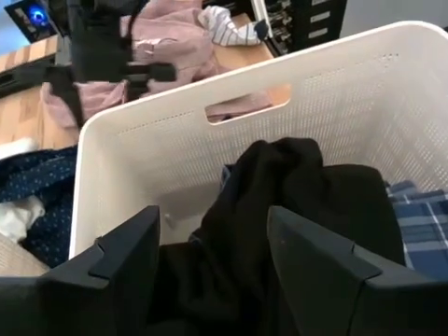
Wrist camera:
In a straight line, how far is the black garment at column 335, row 201 from the fingertips? Report lengths in m.
I'd put it at 0.124 m.
can u tell if the blue-white plaid shirt at column 436, row 219 is left or right of gripper
My answer: right.
How much more forward travel do the fingers need to be level with the blue-white plaid shirt at column 436, row 219? Report lengths in m.
I'd say 0.101 m.
